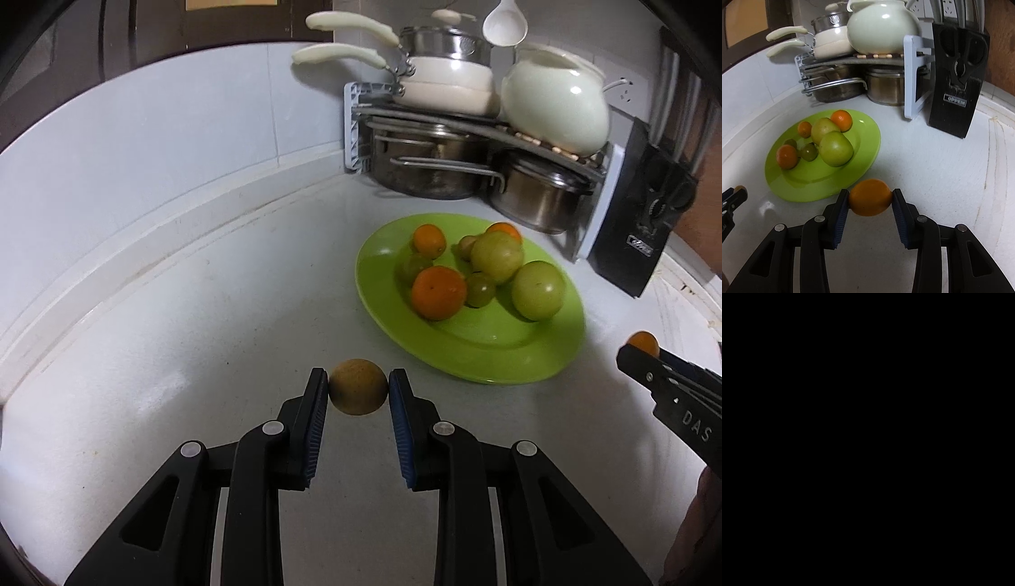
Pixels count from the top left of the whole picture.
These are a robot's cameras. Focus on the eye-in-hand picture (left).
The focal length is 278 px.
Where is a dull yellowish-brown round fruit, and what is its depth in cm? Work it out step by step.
Pixel: (358, 387)
Edges: (358, 358), (358, 416)
Span in the image = 416 - 358 = 58 px
True span ≈ 2.5 cm
Depth = focal length * true span / span in the image = 278 * 2.5 / 58 = 12.0 cm
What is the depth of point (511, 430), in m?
0.149
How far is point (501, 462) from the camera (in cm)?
6.2
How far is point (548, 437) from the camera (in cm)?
14.1
